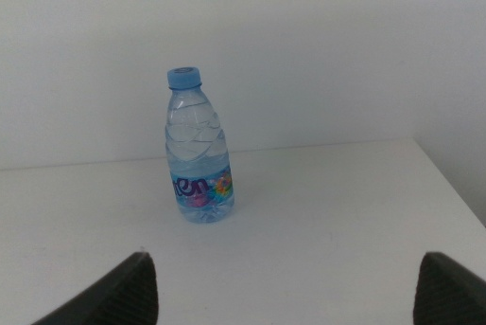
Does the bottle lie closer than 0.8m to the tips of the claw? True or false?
True
